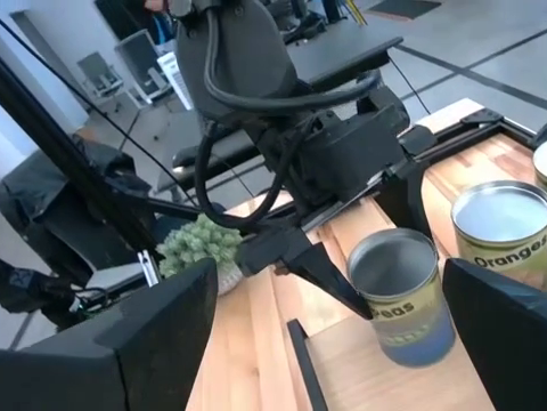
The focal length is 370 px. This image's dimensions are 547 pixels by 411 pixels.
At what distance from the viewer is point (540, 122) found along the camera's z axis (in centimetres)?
185.1

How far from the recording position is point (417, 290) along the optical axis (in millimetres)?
246

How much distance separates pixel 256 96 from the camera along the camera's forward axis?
0.22 metres

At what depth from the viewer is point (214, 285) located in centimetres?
10.7

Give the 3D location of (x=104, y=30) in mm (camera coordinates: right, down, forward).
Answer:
(-2036, -2117, 4622)

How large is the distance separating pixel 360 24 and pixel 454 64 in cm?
203.1

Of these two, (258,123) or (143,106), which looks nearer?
(258,123)

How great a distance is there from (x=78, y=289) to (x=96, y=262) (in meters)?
0.66

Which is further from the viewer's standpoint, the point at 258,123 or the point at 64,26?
the point at 64,26

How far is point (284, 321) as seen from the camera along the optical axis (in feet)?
1.91

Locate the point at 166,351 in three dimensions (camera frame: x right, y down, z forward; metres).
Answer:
(-0.021, 0.029, 0.076)

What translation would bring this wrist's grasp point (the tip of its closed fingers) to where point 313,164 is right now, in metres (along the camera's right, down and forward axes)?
(0.010, -0.047, 0.149)

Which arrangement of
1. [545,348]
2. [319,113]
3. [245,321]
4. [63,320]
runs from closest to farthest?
[545,348] → [319,113] → [245,321] → [63,320]

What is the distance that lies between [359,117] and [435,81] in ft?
9.29

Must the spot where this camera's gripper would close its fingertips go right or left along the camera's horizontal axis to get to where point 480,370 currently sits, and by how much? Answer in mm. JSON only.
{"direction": "right", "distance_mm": 32}

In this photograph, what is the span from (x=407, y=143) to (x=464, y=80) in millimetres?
2690

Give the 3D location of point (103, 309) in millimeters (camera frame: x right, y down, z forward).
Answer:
(-365, 225, 820)

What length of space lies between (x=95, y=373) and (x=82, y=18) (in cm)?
549.3

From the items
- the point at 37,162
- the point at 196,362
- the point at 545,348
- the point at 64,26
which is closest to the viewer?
the point at 545,348

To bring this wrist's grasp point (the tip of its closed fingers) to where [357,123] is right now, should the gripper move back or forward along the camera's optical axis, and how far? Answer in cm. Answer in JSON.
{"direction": "forward", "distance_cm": 12.6}

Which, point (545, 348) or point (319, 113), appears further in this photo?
point (319, 113)

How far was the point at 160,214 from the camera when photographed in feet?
2.31

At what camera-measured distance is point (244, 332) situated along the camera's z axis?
0.60 metres

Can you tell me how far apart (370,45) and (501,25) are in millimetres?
2767

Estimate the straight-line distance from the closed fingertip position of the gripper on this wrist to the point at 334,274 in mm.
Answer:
161

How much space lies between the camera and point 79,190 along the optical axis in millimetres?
648

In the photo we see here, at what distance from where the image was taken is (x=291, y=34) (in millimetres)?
1306
